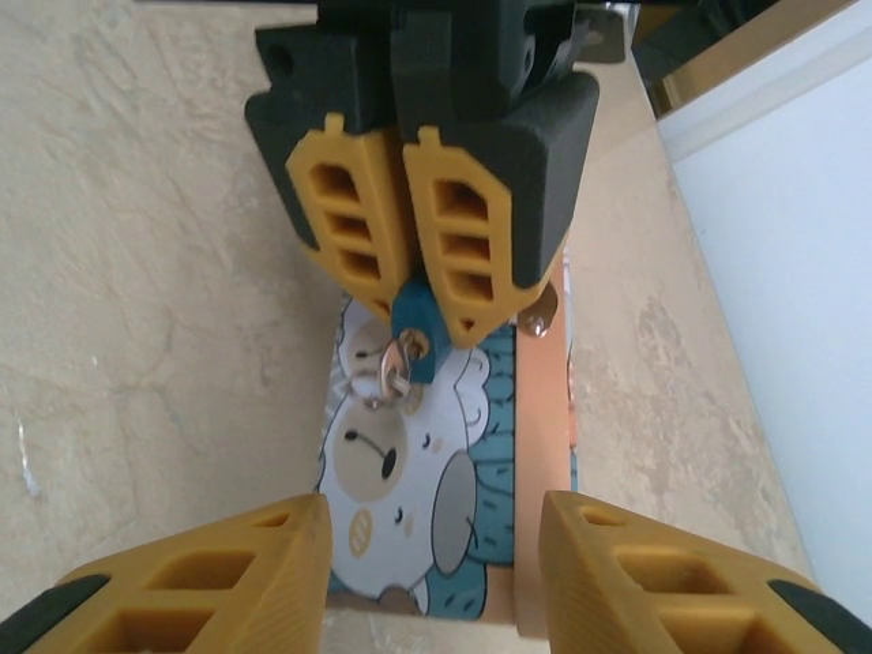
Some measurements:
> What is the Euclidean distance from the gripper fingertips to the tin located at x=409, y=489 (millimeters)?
Approximately 43 millimetres
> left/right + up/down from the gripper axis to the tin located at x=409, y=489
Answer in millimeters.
Left 7 millimetres, down 26 millimetres
